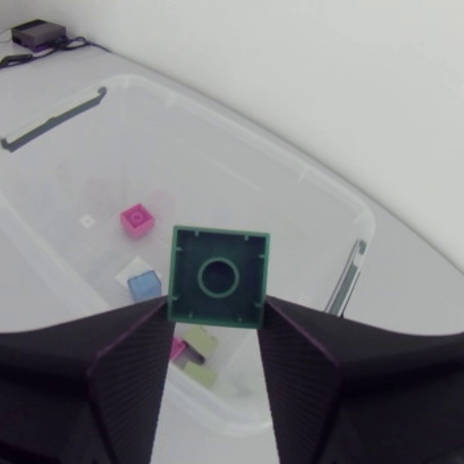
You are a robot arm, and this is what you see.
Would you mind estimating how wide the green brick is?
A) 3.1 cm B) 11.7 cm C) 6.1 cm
A)
